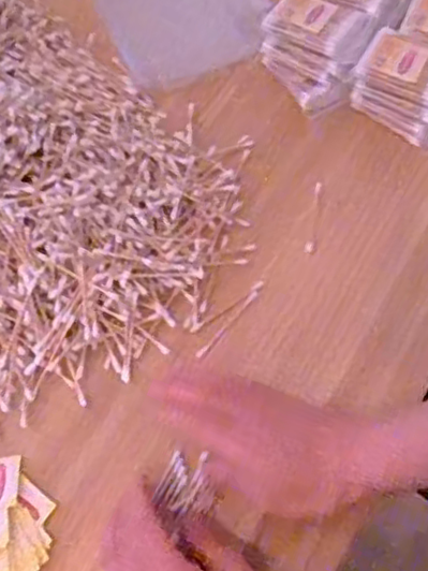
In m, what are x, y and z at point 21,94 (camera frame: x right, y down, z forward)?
(-0.166, -0.165, 0.610)

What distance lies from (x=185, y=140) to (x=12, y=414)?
0.286m

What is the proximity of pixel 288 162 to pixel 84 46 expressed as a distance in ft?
0.784

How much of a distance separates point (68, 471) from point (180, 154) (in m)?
0.290

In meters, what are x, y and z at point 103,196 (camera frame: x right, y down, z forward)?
(-0.091, -0.073, 0.579)

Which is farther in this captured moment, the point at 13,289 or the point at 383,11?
the point at 383,11

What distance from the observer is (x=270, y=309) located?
1.855ft

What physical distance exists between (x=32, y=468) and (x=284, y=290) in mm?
240

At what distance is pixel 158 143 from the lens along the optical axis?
62.5 cm

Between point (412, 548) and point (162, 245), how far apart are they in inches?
11.78

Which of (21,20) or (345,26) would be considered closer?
(345,26)

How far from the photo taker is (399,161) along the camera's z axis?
624 millimetres

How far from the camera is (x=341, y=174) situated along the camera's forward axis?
2.059ft

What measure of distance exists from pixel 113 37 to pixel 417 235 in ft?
1.189

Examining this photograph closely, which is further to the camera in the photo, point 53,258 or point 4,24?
point 4,24

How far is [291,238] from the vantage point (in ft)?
1.976

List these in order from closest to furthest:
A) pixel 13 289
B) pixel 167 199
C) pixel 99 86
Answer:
pixel 13 289 < pixel 167 199 < pixel 99 86

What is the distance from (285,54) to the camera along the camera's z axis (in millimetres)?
653

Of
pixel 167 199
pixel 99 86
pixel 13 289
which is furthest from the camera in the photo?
pixel 99 86

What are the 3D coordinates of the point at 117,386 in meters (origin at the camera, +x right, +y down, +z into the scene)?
(-0.074, 0.078, 0.535)

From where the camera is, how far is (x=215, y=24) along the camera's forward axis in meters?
0.723

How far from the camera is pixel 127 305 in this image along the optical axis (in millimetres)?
550

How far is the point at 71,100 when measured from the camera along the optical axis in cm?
64.6
